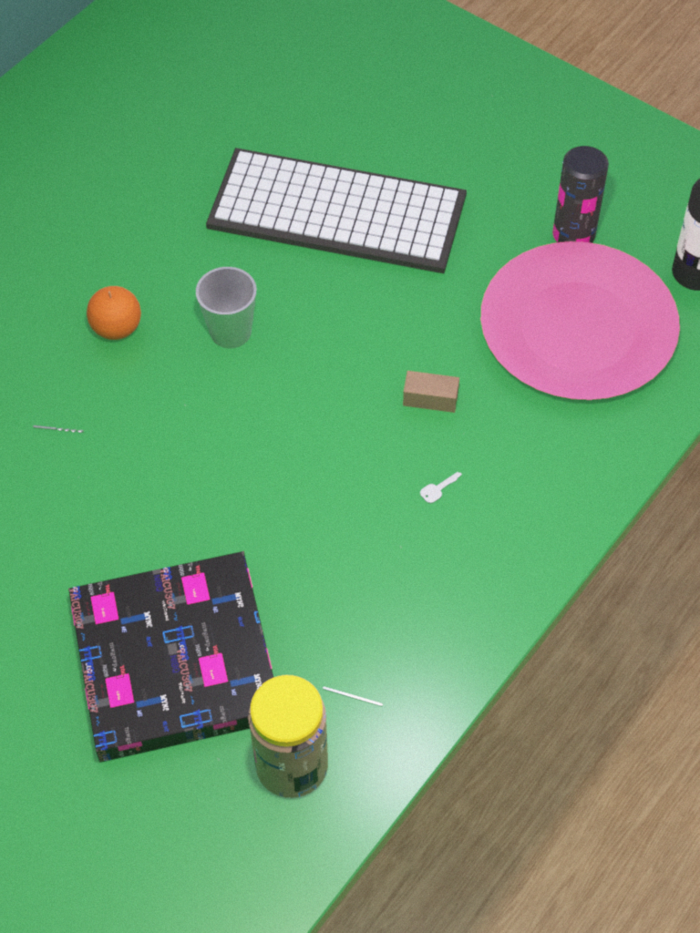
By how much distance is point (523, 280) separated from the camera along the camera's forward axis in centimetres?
196.1

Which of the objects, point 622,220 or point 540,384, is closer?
point 540,384

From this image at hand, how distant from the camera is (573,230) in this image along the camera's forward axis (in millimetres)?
1966

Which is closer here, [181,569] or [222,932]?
[222,932]

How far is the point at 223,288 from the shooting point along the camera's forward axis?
1.909 m

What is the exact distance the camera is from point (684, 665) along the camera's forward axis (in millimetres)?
2679

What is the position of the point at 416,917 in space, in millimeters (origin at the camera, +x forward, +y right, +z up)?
(2460, 101, -679)

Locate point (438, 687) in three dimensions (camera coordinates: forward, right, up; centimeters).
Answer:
(168.9, 9.2, -22.9)

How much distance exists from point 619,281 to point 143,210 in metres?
0.595

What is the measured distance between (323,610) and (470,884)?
3.005ft

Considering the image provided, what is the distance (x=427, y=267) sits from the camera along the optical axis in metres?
1.977

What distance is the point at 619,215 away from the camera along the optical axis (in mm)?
2029

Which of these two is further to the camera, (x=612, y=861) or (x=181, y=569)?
(x=612, y=861)

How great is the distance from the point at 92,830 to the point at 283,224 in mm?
784

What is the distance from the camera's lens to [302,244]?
199.9 cm

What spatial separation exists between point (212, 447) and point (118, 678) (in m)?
0.311

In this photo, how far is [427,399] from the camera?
1.858m
